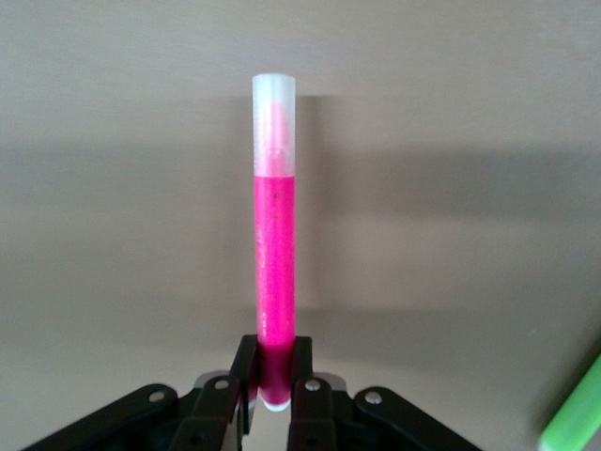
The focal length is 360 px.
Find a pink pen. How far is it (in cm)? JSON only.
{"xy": [272, 88], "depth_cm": 12.3}
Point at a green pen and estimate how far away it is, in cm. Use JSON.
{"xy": [575, 425], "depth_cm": 17.6}
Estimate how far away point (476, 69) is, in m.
0.142
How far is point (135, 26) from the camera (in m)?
0.152
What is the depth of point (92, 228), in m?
0.184
